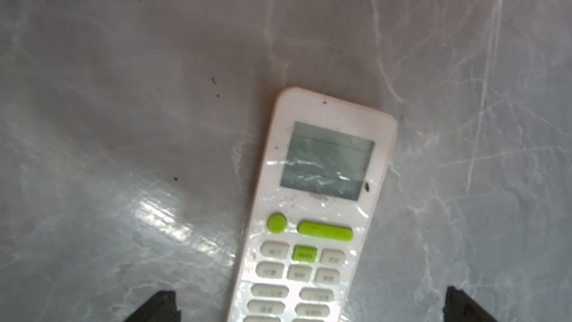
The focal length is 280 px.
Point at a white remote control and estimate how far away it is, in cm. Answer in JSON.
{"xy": [331, 138], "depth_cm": 12.1}
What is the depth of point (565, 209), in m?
0.179
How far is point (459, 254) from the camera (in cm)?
17.0
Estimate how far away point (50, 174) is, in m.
0.114
